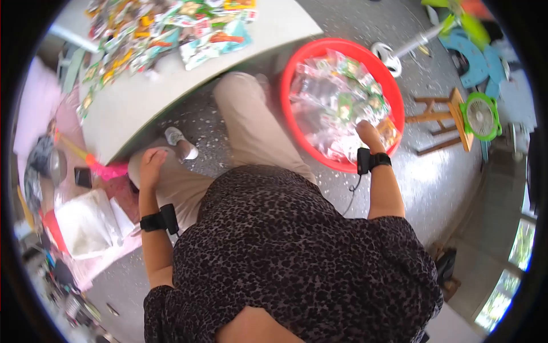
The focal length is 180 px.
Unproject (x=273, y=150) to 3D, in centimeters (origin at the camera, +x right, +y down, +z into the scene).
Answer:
(-0.2, -4.9, 40.4)

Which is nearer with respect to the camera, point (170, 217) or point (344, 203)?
point (170, 217)

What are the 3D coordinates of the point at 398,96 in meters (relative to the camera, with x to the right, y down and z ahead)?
(0.632, -0.385, 0.664)

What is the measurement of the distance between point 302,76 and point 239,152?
0.47 meters

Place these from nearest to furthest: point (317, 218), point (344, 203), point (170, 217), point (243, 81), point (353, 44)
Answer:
point (317, 218) < point (170, 217) < point (243, 81) < point (353, 44) < point (344, 203)

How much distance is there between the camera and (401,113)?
0.69 metres

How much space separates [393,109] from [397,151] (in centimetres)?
32.7

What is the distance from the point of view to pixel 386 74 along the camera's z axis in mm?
647

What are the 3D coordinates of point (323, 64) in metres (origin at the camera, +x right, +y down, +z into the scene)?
(0.225, -0.488, 0.668)

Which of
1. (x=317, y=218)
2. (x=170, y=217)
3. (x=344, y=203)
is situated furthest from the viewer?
(x=344, y=203)

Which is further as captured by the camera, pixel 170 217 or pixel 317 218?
pixel 170 217

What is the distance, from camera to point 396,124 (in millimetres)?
701

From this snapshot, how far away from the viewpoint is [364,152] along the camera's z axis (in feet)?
1.34

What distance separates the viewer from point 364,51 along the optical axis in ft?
2.04

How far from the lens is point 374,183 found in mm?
389

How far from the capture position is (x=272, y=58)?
0.55m

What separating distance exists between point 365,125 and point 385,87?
0.50 metres

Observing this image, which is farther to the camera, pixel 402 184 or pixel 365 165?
pixel 402 184

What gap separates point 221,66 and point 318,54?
0.55 meters

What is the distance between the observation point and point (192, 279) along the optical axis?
16.8 centimetres

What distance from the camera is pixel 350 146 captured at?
70.5cm

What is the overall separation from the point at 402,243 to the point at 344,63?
80.9cm

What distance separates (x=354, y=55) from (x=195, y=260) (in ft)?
3.21
